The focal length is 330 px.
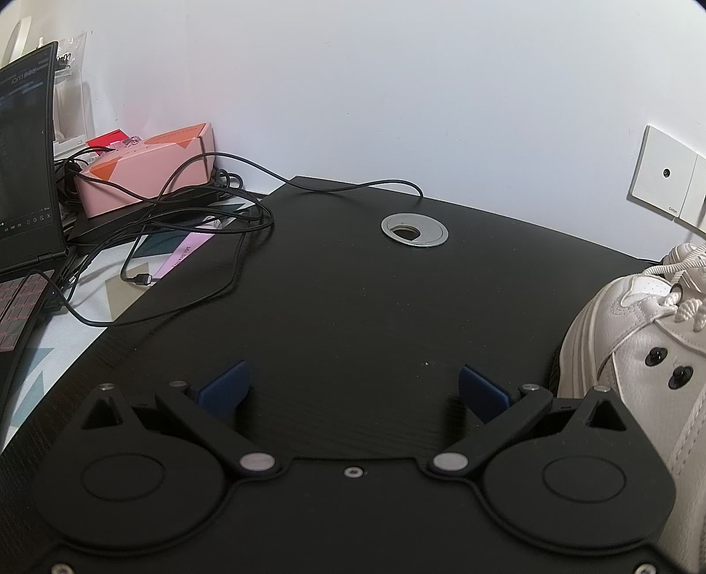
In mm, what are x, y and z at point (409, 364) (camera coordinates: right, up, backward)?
(30, -41, -167)

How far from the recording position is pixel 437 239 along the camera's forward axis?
0.882 feet

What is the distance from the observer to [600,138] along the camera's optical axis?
0.250 metres

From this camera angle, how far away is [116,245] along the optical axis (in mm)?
301

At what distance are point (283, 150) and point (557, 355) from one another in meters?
0.375

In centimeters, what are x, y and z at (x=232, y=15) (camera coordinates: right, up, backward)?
(-15.6, 35.0, -29.4)

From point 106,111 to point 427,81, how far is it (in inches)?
23.30

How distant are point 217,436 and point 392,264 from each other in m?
0.192

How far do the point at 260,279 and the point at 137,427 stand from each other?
0.163 m

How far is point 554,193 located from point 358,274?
0.252 metres

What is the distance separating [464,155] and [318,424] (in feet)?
1.008

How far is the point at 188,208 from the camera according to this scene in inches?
12.66

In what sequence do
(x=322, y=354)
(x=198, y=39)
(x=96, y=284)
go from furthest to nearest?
(x=198, y=39) → (x=96, y=284) → (x=322, y=354)

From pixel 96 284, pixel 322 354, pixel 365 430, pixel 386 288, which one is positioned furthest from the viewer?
pixel 96 284

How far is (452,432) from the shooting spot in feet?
0.443

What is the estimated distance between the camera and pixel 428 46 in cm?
26.6

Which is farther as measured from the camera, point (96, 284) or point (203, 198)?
point (203, 198)

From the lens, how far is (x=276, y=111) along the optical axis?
0.362 m

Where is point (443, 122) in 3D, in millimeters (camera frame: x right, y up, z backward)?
(96, 174, -310)

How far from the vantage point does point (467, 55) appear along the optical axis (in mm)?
259

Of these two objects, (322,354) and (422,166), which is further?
(422,166)

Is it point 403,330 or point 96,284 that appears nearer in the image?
point 403,330

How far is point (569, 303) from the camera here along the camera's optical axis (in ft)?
0.695
